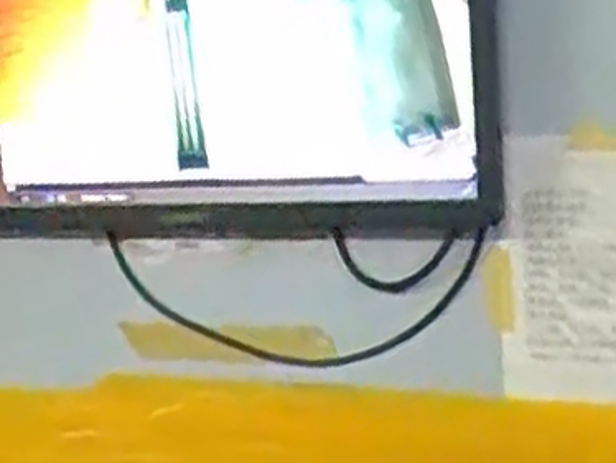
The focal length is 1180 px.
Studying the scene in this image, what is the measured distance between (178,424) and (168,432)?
1.2cm

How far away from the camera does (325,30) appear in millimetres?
873

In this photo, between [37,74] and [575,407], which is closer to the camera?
[575,407]

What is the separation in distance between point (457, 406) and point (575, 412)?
0.293ft

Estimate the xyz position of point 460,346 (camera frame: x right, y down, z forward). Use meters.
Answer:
(0.115, 0.087, 0.904)

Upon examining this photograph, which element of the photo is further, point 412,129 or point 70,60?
point 70,60

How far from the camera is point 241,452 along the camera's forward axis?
0.986m

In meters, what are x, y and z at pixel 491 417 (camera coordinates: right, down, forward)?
(0.139, 0.141, 0.905)

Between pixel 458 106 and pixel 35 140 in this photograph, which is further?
pixel 35 140

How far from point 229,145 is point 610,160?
0.924ft

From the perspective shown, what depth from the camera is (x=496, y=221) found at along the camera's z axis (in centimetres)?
86.6

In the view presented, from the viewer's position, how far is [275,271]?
0.950m

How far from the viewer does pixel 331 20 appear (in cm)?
87.0

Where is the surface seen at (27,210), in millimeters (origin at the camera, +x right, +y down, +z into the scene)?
(-242, -18, 1000)

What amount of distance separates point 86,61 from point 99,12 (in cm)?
4.3

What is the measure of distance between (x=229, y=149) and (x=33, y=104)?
0.651ft

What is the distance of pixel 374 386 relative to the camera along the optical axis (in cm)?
94.2

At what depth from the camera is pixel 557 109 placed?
3.108 feet

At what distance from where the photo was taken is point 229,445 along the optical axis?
99.0cm

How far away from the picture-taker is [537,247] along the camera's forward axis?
34.28 inches

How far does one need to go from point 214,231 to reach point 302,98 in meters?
0.144
